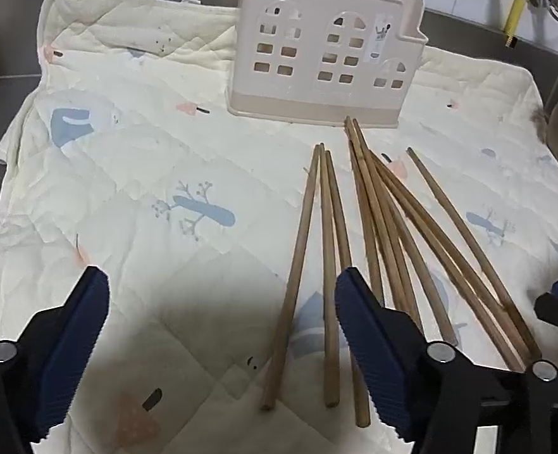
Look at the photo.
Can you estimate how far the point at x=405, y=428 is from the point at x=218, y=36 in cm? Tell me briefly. Approximately 40.8 cm.
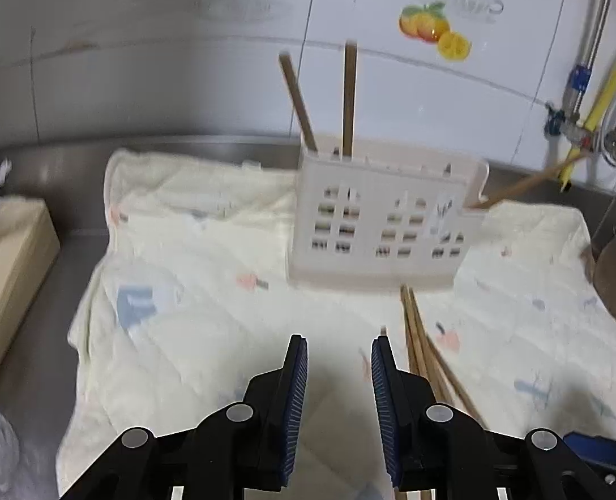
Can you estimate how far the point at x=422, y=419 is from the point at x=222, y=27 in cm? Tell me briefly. Approximately 37.5 cm.
